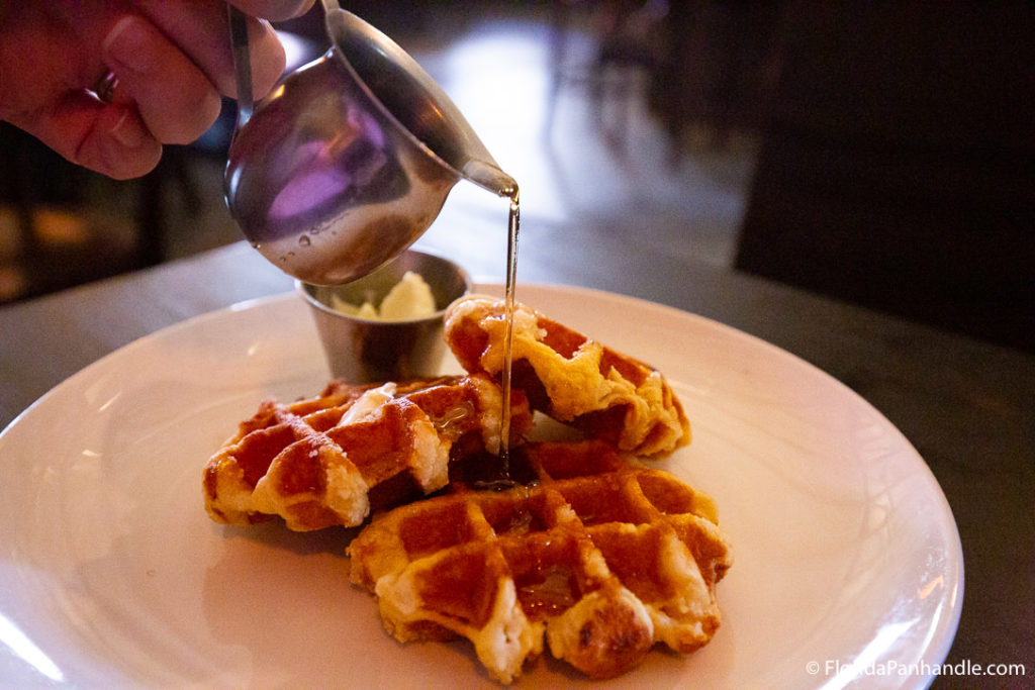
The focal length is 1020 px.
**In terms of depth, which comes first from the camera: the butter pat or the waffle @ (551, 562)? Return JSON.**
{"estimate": "waffle"}

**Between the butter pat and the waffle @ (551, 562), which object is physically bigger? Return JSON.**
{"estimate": "waffle"}

